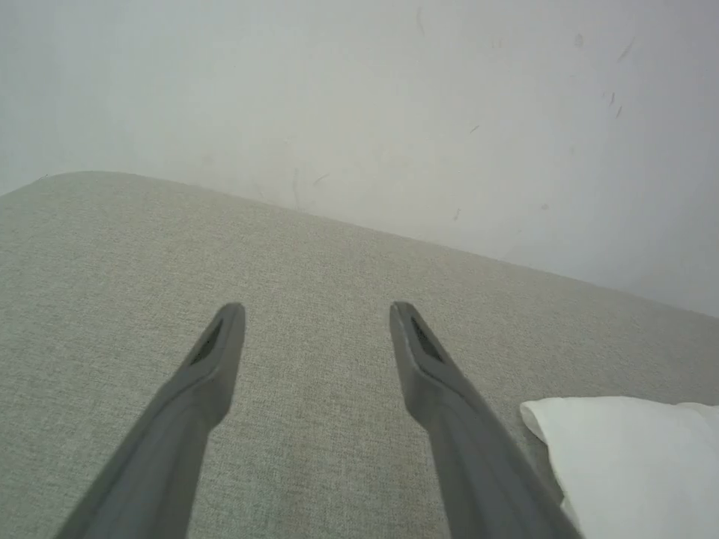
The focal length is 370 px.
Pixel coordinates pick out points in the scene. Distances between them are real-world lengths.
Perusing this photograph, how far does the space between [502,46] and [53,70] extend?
26.89 inches

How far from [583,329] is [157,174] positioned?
67.5 centimetres

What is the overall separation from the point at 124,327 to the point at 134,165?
19.98 inches

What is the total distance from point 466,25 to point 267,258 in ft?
1.42

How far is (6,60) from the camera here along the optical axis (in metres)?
0.53

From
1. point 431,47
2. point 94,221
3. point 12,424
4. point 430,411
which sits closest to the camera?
point 430,411

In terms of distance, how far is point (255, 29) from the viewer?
1.701ft

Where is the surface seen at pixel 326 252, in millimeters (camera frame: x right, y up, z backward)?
(-36, 18, -390)

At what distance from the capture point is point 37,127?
0.58 m

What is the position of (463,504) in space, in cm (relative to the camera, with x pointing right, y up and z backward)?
(1.9, -4.2, -6.4)

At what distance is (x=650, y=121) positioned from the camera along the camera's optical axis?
57.1cm

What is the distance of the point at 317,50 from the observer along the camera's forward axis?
0.53 m

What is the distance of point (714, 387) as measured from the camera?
1.157 ft

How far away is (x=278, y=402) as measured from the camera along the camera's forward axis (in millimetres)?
215

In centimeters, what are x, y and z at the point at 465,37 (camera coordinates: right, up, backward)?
(14.5, 32.2, -52.4)

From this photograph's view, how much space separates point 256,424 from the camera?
0.654 ft

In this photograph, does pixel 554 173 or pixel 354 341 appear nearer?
pixel 354 341

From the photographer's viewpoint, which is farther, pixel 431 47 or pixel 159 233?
pixel 431 47

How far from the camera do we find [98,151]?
60.7cm

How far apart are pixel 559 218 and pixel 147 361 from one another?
2.158 ft

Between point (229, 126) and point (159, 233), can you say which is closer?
point (159, 233)

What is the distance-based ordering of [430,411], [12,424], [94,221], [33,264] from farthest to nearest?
1. [94,221]
2. [33,264]
3. [12,424]
4. [430,411]

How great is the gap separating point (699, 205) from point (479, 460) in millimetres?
795
